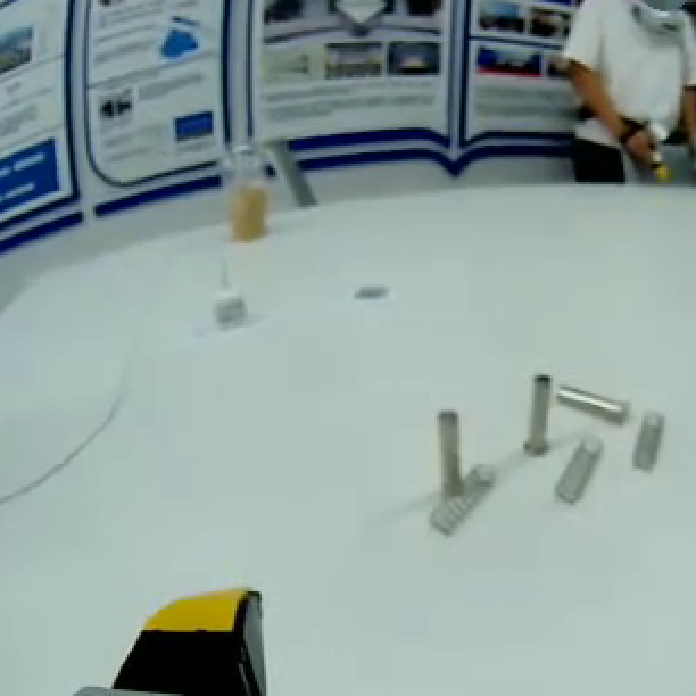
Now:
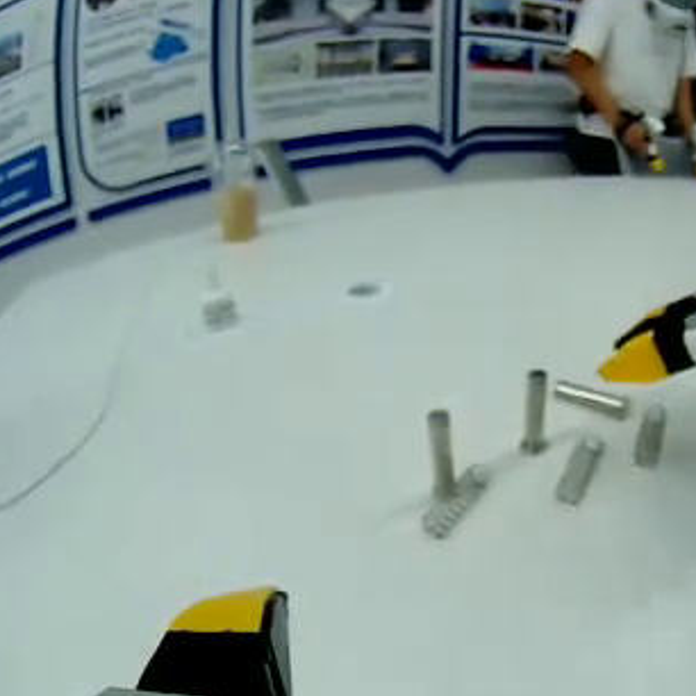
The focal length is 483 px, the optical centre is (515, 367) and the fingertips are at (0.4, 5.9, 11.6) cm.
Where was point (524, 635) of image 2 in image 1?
[526, 627]
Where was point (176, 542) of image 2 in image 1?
[185, 535]
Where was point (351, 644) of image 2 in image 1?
[358, 635]
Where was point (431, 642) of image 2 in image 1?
[436, 633]
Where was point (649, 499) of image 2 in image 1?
[648, 500]
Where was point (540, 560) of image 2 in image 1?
[542, 556]
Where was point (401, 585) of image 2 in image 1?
[408, 578]
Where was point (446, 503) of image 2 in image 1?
[452, 500]
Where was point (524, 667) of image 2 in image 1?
[526, 657]
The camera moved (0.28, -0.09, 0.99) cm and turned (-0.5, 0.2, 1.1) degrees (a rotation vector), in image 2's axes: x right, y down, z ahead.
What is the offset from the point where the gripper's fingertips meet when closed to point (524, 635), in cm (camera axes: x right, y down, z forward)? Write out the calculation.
Match in image 1: (526, 627)
Lens distortion: too large to triangulate
Depth ≈ 20.3 cm
Right of the camera ≈ 0.4 cm
Down from the camera ≈ 12.7 cm
Offset = (right, down, depth) - fingertips = (0.4, 12.7, 20.3) - (0.4, 5.9, 11.6) = (0.0, 6.8, 8.7) cm
Between the fingers? no
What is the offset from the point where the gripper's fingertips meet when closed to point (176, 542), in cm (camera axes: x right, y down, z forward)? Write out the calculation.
Match in image 1: (185, 535)
Lens distortion: too large to triangulate
Depth ≈ 22.5 cm
Right of the camera ≈ -20.5 cm
Down from the camera ≈ 10.6 cm
Offset = (right, down, depth) - fingertips = (-20.5, 10.6, 22.5) - (0.4, 5.9, 11.6) = (-20.9, 4.7, 10.9) cm
Between the fingers? no
